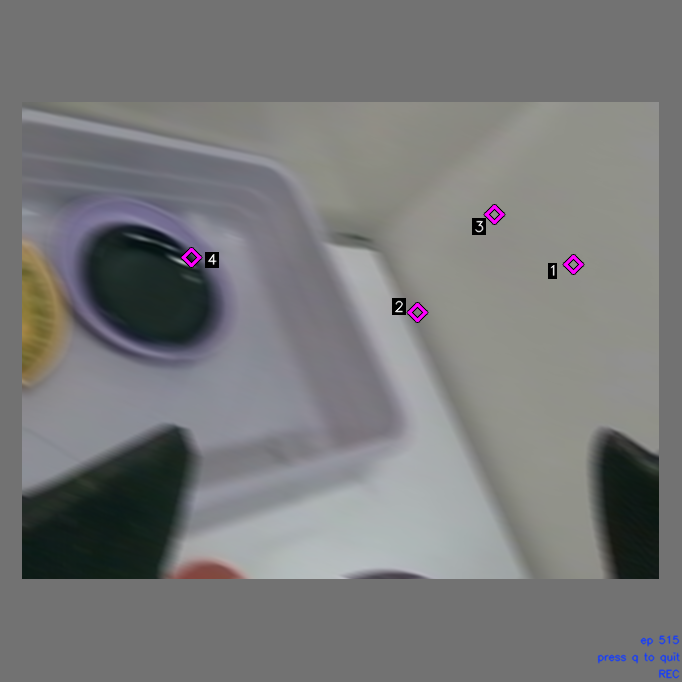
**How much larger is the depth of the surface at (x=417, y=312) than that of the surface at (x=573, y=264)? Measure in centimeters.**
Relative to the camera, the surface at (x=417, y=312) is deeper than the surface at (x=573, y=264) by 18.2 cm.

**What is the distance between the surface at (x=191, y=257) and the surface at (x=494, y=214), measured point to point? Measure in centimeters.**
Going straight from the surface at (x=191, y=257) to the surface at (x=494, y=214) covers 44.7 cm.

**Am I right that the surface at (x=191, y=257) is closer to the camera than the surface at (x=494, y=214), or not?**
yes

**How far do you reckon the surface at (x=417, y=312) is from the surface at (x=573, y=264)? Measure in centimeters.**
From the surface at (x=417, y=312) to the surface at (x=573, y=264) it is 27.2 cm.

